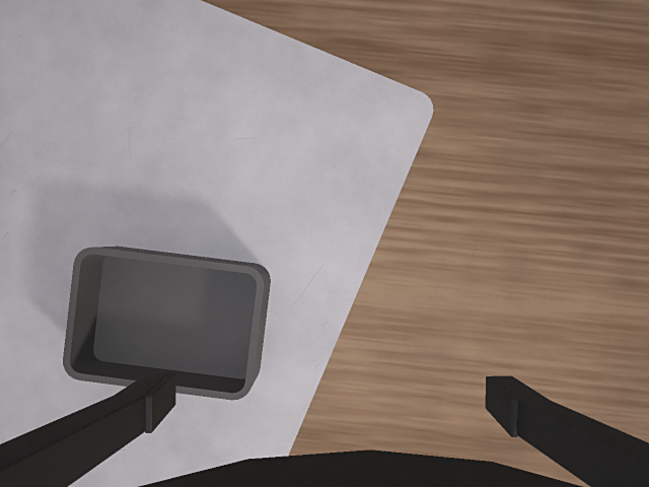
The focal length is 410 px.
Calculate the distance from the tray at pixel 166,320 to pixel 357,377. Report lengths in centimetres. Just the number.
13.6
Calculate the distance from pixel 344,157 to pixel 600,80. Report lengths in centimetres. Just the number.
18.0
Calculate the distance from pixel 134,480 to pixel 631,379. Report lengths in centimetres. Just the number.
34.8
Calculate the distance from pixel 320,272 to pixel 336,20. Report lengths in centimetres. Just the number.
17.1
depth of pixel 631,379
Report lengths in centimetres. Just the number.
27.8
How far off is pixel 344,157 from whoever took this picture, in centimetres? Just the number.
27.8
Find the distance between the tray at pixel 166,320 and the camera. Report lengths in centimetres. Just the number.
27.9
Give the depth of pixel 134,480 relative to the camera. Report lengths in centimetres. Just the number.
28.4
